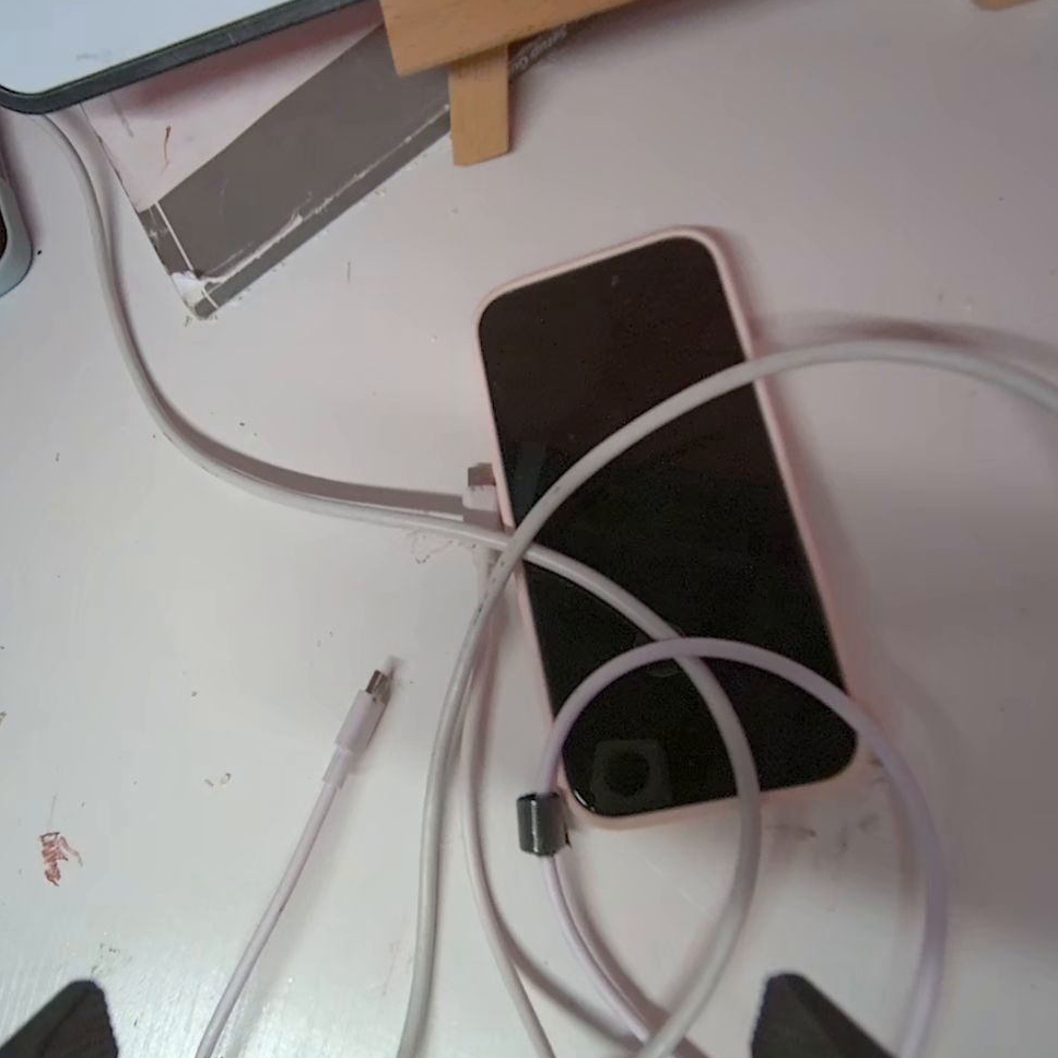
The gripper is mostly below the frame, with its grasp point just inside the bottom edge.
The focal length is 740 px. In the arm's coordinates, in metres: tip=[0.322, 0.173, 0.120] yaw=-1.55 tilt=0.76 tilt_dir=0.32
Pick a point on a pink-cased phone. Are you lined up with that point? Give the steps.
Pink-cased phone: at (855, 768)
Going straight down, the gripper lands at: (540, 915)
Offset right in the image ≈ 0.078 m
Offset up in the image ≈ 0.034 m
Image right, in the arm's axes = (cos(yaw), sin(yaw)) = (cos(-1.55), sin(-1.55)) = (0.021, -1.000)
Image up, in the arm's axes = (-sin(yaw), cos(yaw)) = (1.000, 0.021)
Move = offset right × image right + offset up × image up = 0.078 × (0.021, -1.000) + 0.034 × (1.000, 0.021) = (0.036, -0.077) m
New position = tip + move = (0.322, 0.173) + (0.036, -0.077) = (0.358, 0.096) m
Length of the move = √(0.036² + (-0.077)²) = 0.085 m
Lined up (within 0.02 m)? 0.085 ≥ 0.02, so no
